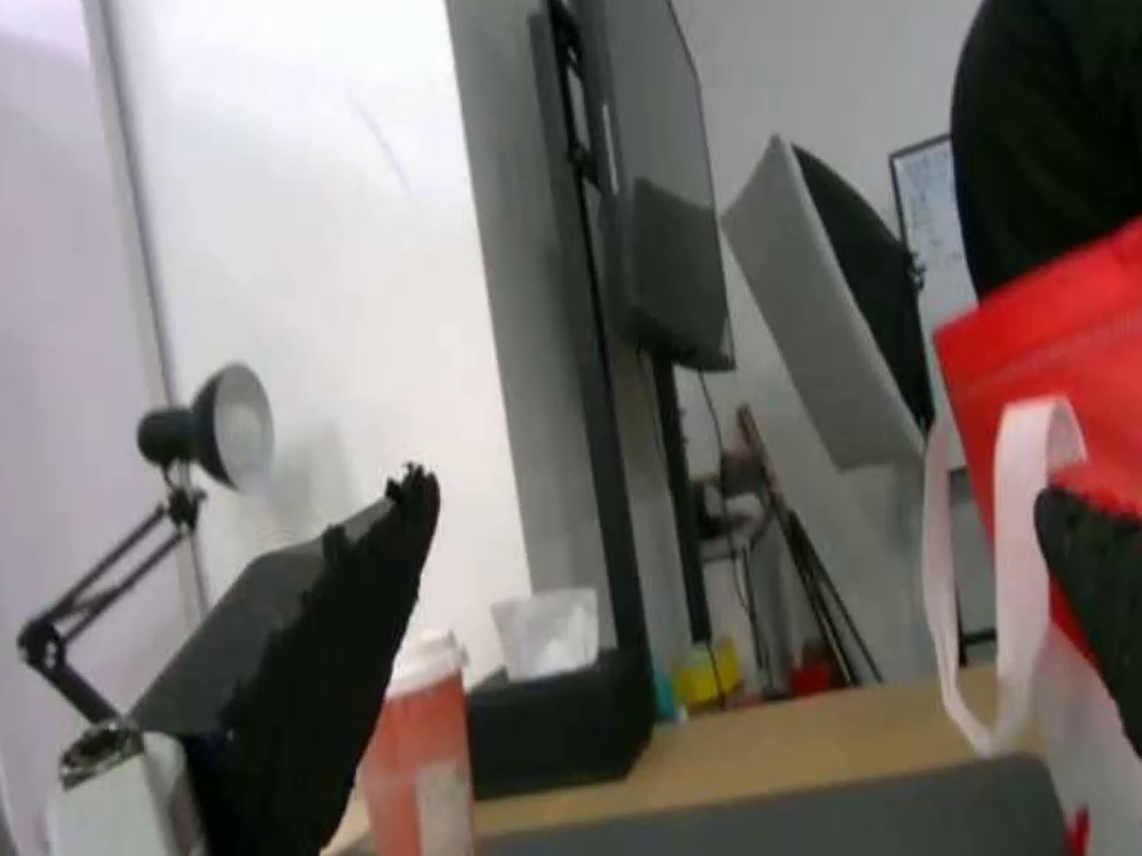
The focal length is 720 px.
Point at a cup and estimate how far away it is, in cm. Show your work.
Location: (417, 784)
Opposite edges: (368, 809), (473, 801)
Size in the image = sqrt((473 - 368)^2 + (809 - 801)^2) = 105 px
Physical size: about 6.7 cm
Depth = focal length * physical size / size in the image = 720 * 6.7 / 105 = 45.9 cm
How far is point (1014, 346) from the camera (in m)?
0.30
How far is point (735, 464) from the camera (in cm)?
274.0
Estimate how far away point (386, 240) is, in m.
1.01
